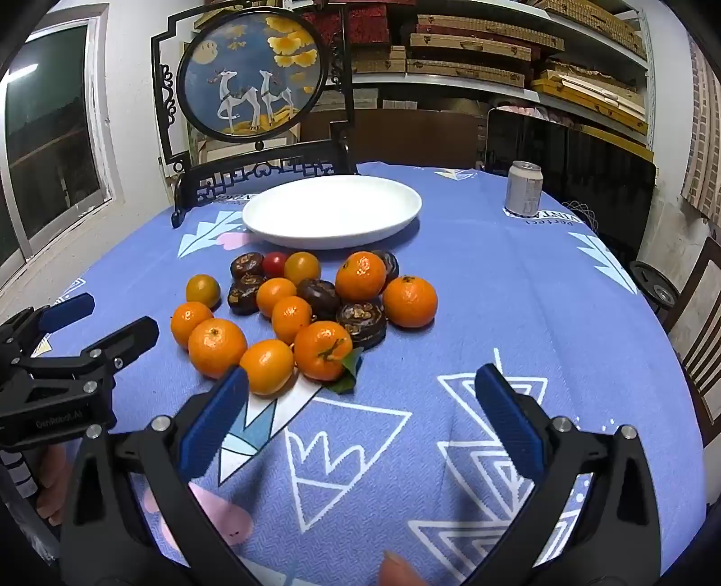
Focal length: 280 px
closer to viewer the point at (321, 384) vs the point at (237, 472): The point at (237, 472).
distance from the point at (413, 198) to the mandarin seen at (267, 366): 31.6cm.
more remote of the point at (413, 54) and the mandarin seen at (267, 366): The point at (413, 54).
3D distance between the point at (321, 384) and the point at (181, 302): 19.2cm.
more remote of the point at (321, 391) and the point at (412, 78): The point at (412, 78).
farther one between the point at (181, 302) and the point at (413, 198): The point at (413, 198).
